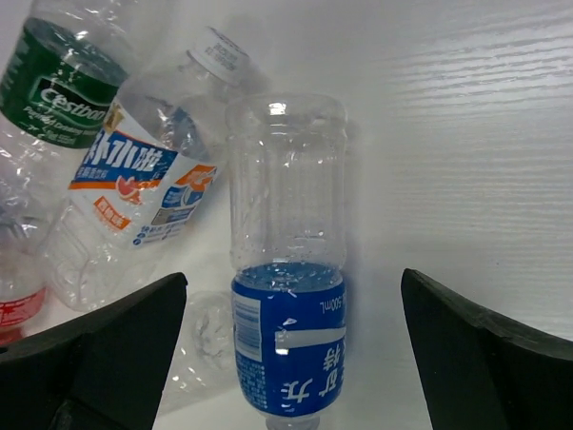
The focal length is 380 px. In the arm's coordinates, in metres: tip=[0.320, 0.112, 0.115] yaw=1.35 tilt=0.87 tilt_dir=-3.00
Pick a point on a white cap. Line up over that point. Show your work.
White cap: pixel (214, 51)
Going straight down, the gripper lands at: (334, 260)
Error right in the picture ≈ -0.058 m
Error up in the picture ≈ 0.109 m
Picture right, in the arm's axes = (cos(yaw), sin(yaw)) = (cos(1.35), sin(1.35)) = (0.219, 0.976)
Picture up, in the arm's axes = (-sin(yaw), cos(yaw)) = (-0.976, 0.219)
Move = error right × picture right + error up × picture up = -0.058 × (0.219, 0.976) + 0.109 × (-0.976, 0.219) = (-0.119, -0.033) m
New position = tip + move = (0.320, 0.112) + (-0.119, -0.033) = (0.201, 0.079) m
Distance to move = √((-0.119)² + (-0.033)²) = 0.123 m
Lined up already (within 0.02 m)? 0.123 ≥ 0.02, so no
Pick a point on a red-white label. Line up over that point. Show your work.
Red-white label: pixel (15, 311)
Going straight down, the gripper lands at: (334, 260)
Error right in the picture ≈ -0.277 m
Error up in the picture ≈ -0.056 m
Picture right, in the arm's axes = (cos(yaw), sin(yaw)) = (cos(1.35), sin(1.35)) = (0.219, 0.976)
Picture up, in the arm's axes = (-sin(yaw), cos(yaw)) = (-0.976, 0.219)
Move = error right × picture right + error up × picture up = -0.277 × (0.219, 0.976) + (-0.056) × (-0.976, 0.219) = (-0.006, -0.283) m
New position = tip + move = (0.320, 0.112) + (-0.006, -0.283) = (0.314, -0.171) m
Distance to move = √((-0.006)² + (-0.283)²) = 0.283 m
Lined up already (within 0.02 m)? 0.283 ≥ 0.02, so no
